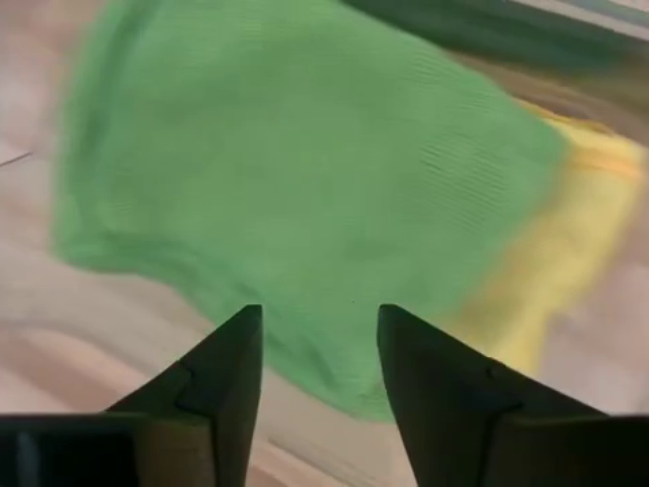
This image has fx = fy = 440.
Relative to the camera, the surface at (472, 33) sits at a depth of 21 centimetres.
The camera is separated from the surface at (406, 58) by 18 centimetres.
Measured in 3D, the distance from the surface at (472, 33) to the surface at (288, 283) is 14 centimetres.
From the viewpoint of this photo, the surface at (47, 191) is 26 centimetres away.
